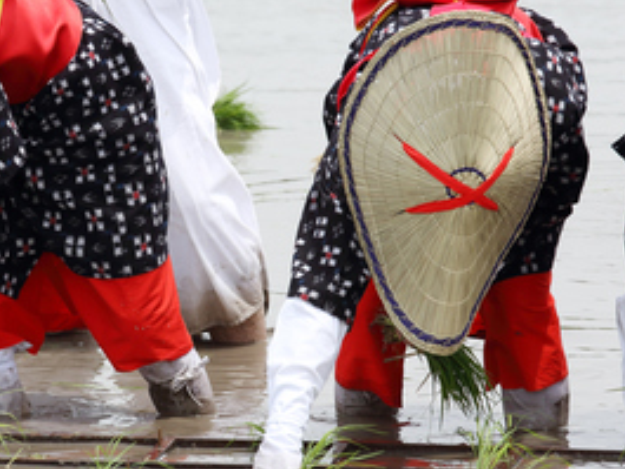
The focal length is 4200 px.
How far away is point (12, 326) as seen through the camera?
879 cm

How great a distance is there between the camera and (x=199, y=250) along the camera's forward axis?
9.65m

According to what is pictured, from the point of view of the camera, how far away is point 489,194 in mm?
7520

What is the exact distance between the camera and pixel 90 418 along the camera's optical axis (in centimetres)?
887

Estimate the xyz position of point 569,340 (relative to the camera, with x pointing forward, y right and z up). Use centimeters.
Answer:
(986, 60, -25)

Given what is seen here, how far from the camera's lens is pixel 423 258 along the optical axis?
7.63 m

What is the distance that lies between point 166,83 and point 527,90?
231 centimetres

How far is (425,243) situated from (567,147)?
44 centimetres

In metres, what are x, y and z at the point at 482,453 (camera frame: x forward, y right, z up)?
(7.74, 0.31, -0.40)

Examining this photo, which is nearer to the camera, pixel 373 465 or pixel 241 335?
pixel 373 465

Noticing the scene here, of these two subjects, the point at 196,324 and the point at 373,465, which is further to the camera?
the point at 196,324

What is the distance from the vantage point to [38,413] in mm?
8923

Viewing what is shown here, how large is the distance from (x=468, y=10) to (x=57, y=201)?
1330 mm

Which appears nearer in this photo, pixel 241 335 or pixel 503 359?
pixel 503 359

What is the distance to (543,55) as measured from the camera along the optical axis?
25.7 feet

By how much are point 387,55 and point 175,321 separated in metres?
1.33

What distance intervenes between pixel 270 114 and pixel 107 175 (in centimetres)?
712

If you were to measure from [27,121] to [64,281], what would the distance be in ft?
1.47

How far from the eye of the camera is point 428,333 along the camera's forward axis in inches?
302

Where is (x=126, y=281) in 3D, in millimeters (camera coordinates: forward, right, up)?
(8609, -382, -97)

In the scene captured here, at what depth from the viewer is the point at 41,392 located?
929 cm
